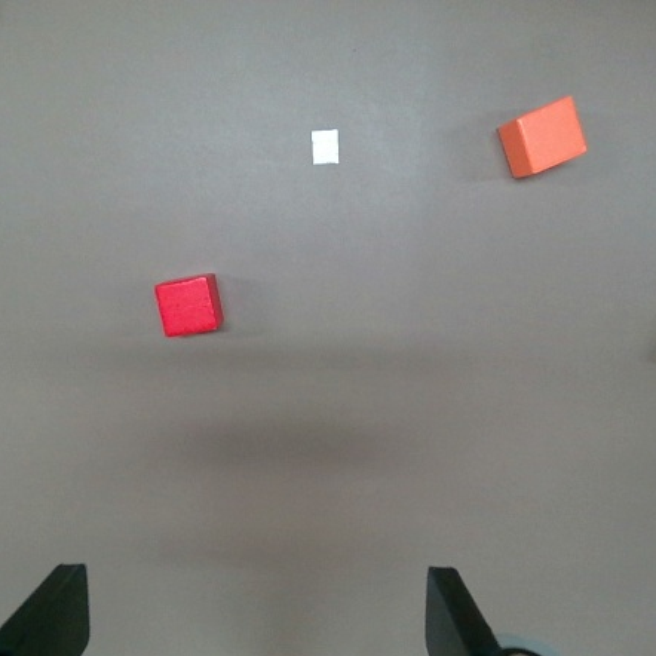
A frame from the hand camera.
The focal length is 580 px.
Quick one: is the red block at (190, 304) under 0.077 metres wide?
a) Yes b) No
a)

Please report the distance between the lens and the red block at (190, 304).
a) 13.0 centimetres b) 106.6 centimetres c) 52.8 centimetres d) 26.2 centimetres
c)

